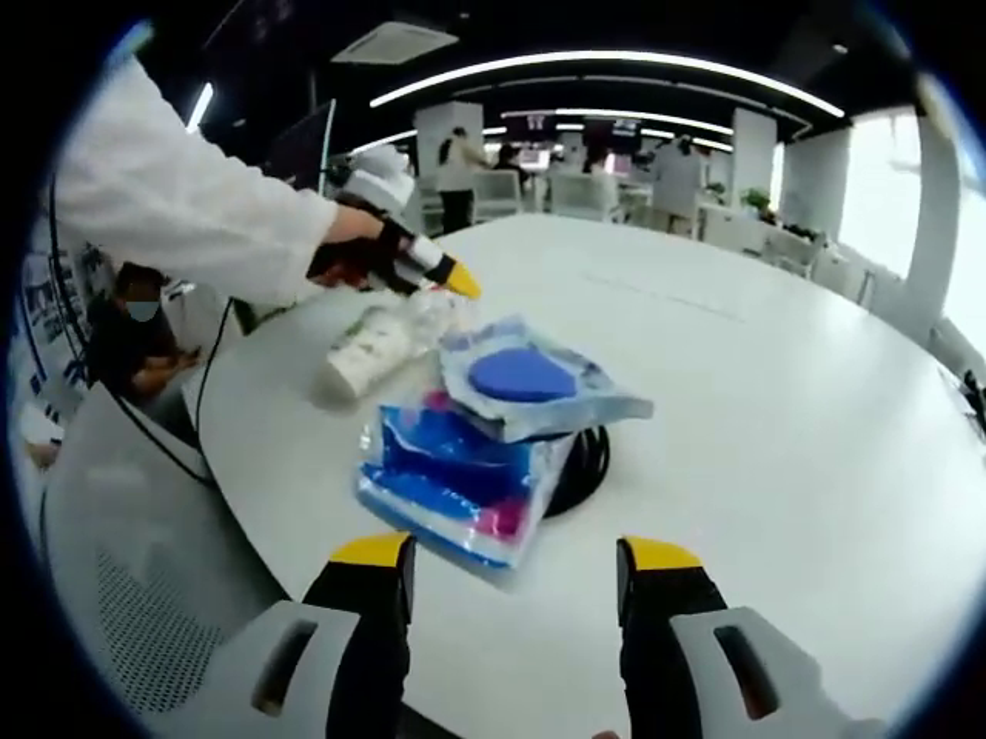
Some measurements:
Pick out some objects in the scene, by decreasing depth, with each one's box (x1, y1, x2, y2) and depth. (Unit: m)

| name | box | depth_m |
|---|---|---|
| white office chair | [416, 176, 444, 236] | 3.383 |
| computer monitor | [519, 148, 550, 172] | 2.925 |
| white office chair | [473, 171, 524, 223] | 2.611 |
| white office chair | [550, 172, 609, 222] | 2.291 |
| green potted plant | [741, 188, 770, 216] | 2.230 |
| blue plastic package | [357, 406, 572, 568] | 0.201 |
| blue plastic package | [439, 317, 653, 442] | 0.187 |

